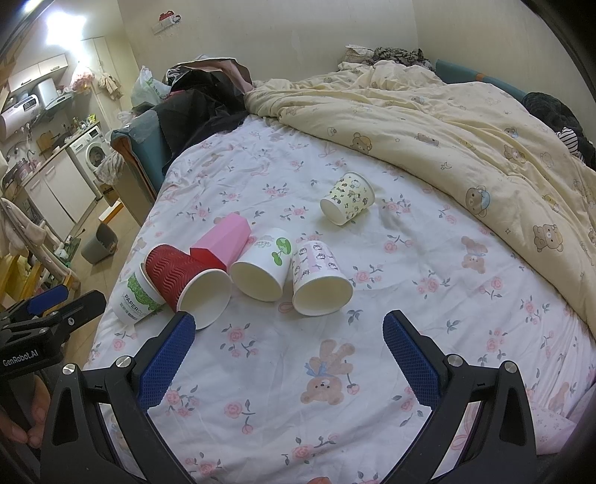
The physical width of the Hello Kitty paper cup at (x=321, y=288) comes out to 58 mm.
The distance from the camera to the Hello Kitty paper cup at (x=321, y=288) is 241 mm.
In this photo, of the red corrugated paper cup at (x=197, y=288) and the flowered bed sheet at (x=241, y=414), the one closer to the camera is the flowered bed sheet.
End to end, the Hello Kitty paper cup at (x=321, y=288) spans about 90 mm.
